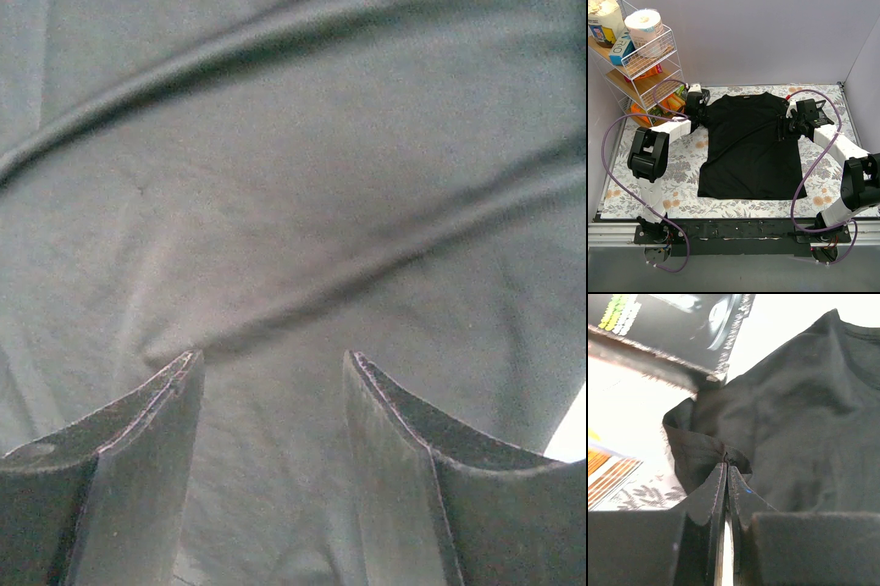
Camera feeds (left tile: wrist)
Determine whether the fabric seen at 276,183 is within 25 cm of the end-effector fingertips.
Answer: yes
